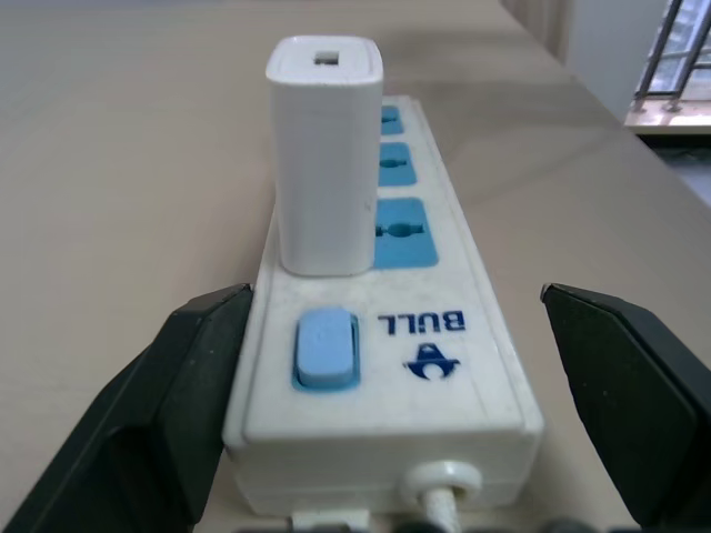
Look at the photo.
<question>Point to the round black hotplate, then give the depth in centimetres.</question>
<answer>There isn't a round black hotplate in this view.</answer>
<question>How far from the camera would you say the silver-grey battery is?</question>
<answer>This photo doesn't show any silver-grey battery.</answer>
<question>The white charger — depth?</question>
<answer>Its depth is about 8.8 centimeters.</answer>
